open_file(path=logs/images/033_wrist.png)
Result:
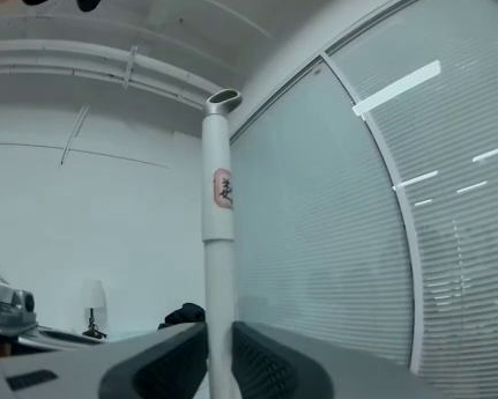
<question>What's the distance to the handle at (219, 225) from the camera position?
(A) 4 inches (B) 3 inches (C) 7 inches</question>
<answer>(A) 4 inches</answer>
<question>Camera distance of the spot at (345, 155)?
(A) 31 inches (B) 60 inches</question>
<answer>(A) 31 inches</answer>
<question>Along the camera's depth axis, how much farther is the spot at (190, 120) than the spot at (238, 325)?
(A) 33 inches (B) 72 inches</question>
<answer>(B) 72 inches</answer>
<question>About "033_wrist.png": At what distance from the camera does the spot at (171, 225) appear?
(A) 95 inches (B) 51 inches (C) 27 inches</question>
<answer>(B) 51 inches</answer>
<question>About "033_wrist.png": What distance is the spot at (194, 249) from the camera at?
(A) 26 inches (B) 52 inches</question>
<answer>(B) 52 inches</answer>
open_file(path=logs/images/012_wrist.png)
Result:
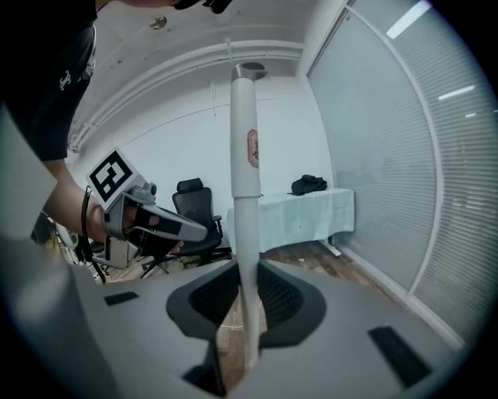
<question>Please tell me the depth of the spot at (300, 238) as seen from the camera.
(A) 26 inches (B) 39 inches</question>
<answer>(B) 39 inches</answer>
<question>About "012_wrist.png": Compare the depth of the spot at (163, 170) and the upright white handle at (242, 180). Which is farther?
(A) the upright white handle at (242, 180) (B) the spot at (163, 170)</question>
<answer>(B) the spot at (163, 170)</answer>
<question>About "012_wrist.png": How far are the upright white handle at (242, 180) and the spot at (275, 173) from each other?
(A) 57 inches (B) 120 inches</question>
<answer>(A) 57 inches</answer>
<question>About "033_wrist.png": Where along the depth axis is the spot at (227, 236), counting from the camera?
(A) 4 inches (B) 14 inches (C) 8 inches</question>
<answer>(A) 4 inches</answer>
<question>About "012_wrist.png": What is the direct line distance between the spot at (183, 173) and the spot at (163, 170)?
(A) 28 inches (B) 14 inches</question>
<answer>(B) 14 inches</answer>
